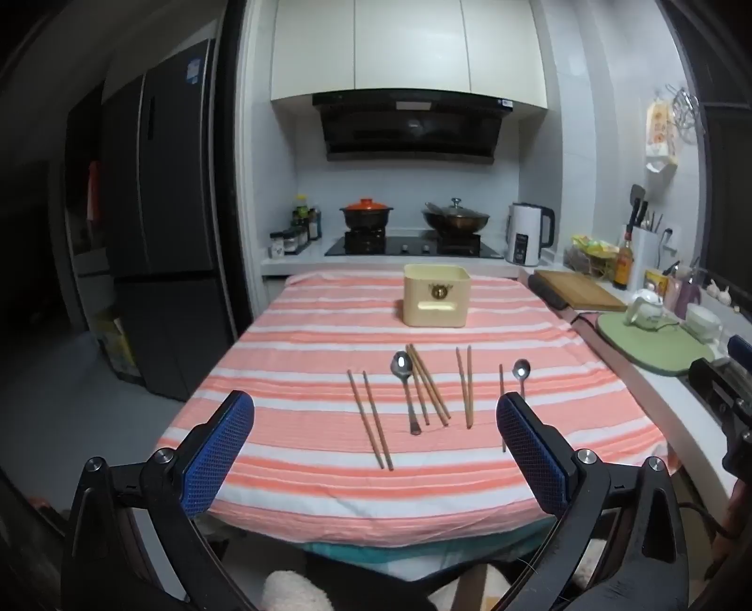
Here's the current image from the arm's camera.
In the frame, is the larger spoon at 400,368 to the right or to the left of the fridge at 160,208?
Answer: right
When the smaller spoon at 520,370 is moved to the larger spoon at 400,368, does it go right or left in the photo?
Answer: left
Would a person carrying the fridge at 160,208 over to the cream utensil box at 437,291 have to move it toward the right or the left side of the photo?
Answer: right
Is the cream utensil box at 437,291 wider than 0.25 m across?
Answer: no
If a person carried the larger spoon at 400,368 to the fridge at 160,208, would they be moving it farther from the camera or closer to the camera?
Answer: farther
